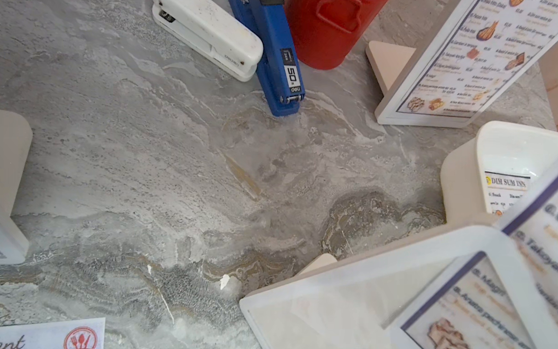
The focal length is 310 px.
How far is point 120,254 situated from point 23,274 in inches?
2.40

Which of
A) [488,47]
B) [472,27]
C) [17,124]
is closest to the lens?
[17,124]

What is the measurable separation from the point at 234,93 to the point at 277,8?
8.3 centimetres

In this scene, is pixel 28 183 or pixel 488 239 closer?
pixel 488 239

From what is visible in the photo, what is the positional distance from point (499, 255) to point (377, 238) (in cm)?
23.4

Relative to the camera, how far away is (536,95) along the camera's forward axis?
52.5cm

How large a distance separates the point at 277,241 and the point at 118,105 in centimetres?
17.8

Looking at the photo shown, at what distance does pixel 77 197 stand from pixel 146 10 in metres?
0.177

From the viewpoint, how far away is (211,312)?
0.254m

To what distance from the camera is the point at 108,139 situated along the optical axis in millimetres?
272

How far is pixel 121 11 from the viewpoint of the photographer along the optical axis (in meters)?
0.311

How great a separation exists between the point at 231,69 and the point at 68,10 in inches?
5.49

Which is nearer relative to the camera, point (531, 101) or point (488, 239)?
point (488, 239)

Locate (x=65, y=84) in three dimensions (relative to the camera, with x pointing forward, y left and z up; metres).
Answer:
(0.275, 0.173, 0.067)

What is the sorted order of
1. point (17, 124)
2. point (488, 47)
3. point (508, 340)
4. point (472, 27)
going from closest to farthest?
point (508, 340), point (17, 124), point (472, 27), point (488, 47)

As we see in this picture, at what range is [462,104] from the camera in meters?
0.381

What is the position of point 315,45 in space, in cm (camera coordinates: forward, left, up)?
(33.8, -4.0, 12.4)

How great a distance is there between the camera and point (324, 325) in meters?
0.183

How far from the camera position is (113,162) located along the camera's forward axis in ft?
0.878

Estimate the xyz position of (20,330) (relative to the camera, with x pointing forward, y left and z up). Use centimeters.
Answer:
(21.4, 17.7, -10.2)

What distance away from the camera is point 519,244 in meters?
0.099

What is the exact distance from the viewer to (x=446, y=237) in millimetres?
115

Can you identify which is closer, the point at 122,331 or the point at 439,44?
the point at 122,331
